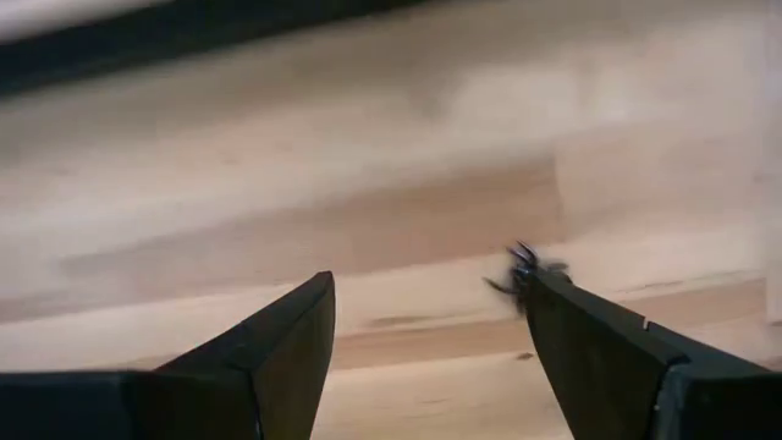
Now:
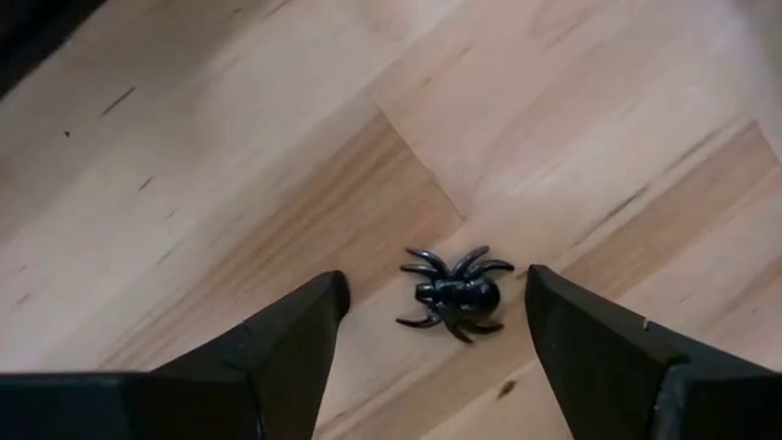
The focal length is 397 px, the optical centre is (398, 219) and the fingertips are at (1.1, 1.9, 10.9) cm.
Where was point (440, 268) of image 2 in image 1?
[534, 262]
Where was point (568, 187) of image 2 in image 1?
[639, 257]
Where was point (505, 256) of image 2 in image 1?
[573, 276]
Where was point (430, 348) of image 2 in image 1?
[493, 307]
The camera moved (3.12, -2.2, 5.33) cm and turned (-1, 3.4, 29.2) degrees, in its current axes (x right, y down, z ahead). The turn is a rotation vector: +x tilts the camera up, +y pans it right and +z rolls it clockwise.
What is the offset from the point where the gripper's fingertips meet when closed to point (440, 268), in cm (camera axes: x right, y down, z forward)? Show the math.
Same point in image 1: (534, 262)
Lens distortion: small
With the camera's turn undone = (534, 262) rotated by (1, -3.4, -29.2) degrees = (511, 190)
Parallax in y = 190 - 268 = -78 px
Pixels from centre = 190 - 219 = -29 px
Depth = (focal length * move down - pixels from centre * move ahead) / parallax = (397 * (-2.2) - (-29) * 5.33) / (-78) = (-873.4 - (-154.57)) / (-78) = -718.83 / (-78) = 9.2 cm
Right of the camera = (x - centre x) * depth / focal length = (440 - 398) * 9.2 / 397 = 1.0 cm
Down from the camera = (y - centre y) * depth / focal length = (268 - 219) * 9.2 / 397 = 1.1 cm
Offset = (right, down, depth) - fingertips = (1.0, 1.1, 9.2) - (1.1, 1.9, 10.9) = (-0.1, -0.8, -1.7) cm
Would the fingertips close on that exact spot? maybe
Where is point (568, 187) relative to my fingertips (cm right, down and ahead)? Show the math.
Same point in image 1: (639, 257)
Lens distortion: small
With the camera's turn undone = (639, 257) rotated by (1, -3.4, -29.2) degrees = (596, 137)
Parallax in y = 137 - 187 = -50 px
Pixels from centre = 137 - 219 = -82 px
Depth = (focal length * move down - pixels from centre * move ahead) / parallax = (397 * (-2.2) - (-82) * 5.33) / (-50) = (-873.4 - (-437.06)) / (-50) = -436.34 / (-50) = 8.7 cm
Right of the camera = (x - centre x) * depth / focal length = (568 - 398) * 8.7 / 397 = 3.7 cm
Down from the camera = (y - centre y) * depth / focal length = (187 - 219) * 8.7 / 397 = -0.7 cm
Offset = (right, down, depth) - fingertips = (3.7, -0.7, 8.7) - (1.1, 1.9, 10.9) = (2.6, -2.6, -2.2) cm
Would the fingertips close on that exact spot? no
